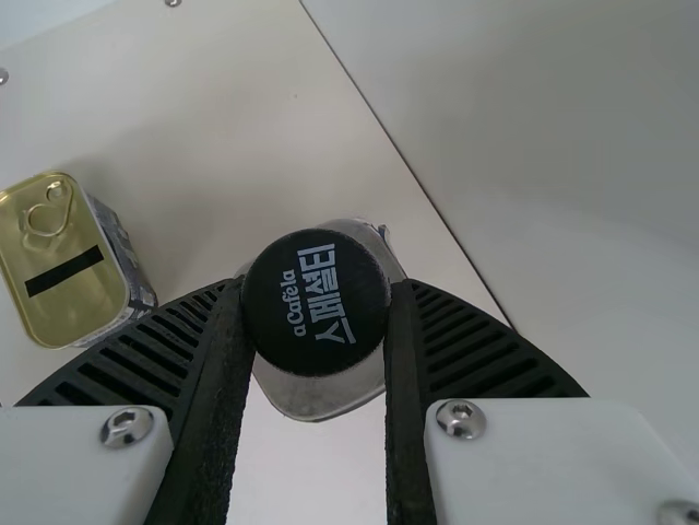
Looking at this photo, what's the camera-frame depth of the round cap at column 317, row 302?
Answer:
0.106m.
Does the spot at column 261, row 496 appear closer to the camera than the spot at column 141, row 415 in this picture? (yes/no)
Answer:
No.
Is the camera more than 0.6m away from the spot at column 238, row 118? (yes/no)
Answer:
No.
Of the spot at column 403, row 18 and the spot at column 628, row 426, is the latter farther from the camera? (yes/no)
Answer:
No.
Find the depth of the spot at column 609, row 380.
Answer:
0.265m.
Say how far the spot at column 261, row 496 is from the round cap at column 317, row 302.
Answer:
0.195m.
